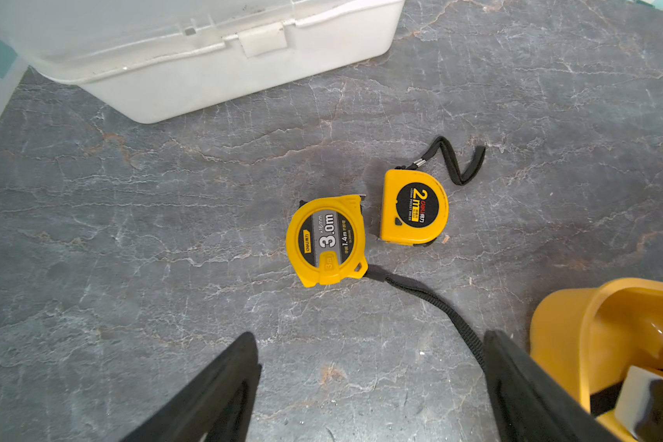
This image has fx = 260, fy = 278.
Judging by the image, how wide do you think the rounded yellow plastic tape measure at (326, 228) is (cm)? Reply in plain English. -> The estimated width of the rounded yellow plastic tape measure at (326, 228) is 5.7 centimeters.
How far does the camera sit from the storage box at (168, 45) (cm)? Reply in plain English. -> The storage box at (168, 45) appears at a camera distance of 16.3 centimeters.
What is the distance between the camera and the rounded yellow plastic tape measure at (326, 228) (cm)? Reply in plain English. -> The rounded yellow plastic tape measure at (326, 228) is at a depth of 19.1 centimeters.
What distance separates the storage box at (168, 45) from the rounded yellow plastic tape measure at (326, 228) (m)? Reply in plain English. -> The distance separating the storage box at (168, 45) and the rounded yellow plastic tape measure at (326, 228) is roughly 0.148 meters.
